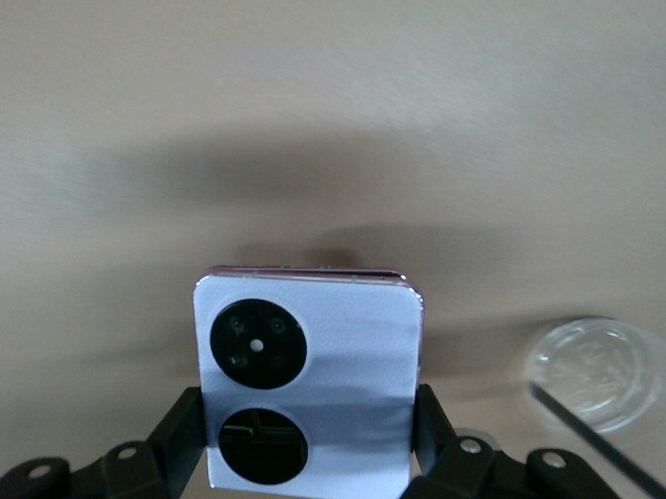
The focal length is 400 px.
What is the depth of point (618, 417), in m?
0.20
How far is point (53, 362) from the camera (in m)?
0.21
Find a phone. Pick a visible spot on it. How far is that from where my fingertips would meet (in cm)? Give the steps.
Where the fingertips would meet: at (309, 397), depth ≈ 16.4 cm
Phone: at (310, 350), depth ≈ 13.3 cm
Ahead = object depth - fingertip depth = 13.3 - 16.4 = -3.1 cm
Right of the fingertips ≈ 0.3 cm
Down from the fingertips ≈ -2.7 cm
Straight-line distance = sqrt(ahead^2 + right^2 + down^2) = sqrt((-3.1)^2 + 0.3^2 + (-2.7)^2) = 4.1 cm
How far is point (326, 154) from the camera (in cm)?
17.6
